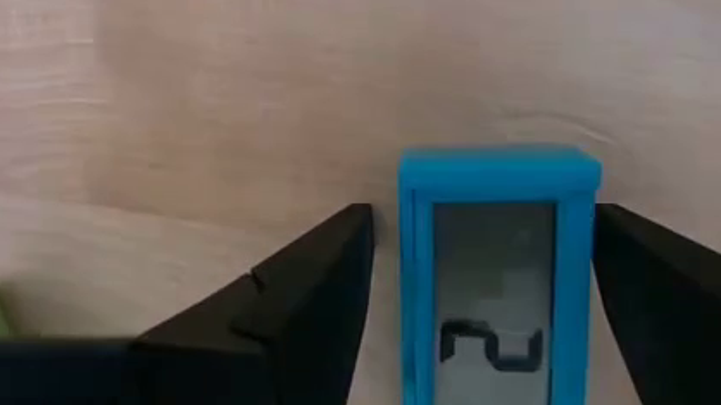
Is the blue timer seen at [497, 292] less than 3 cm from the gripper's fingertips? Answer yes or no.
yes
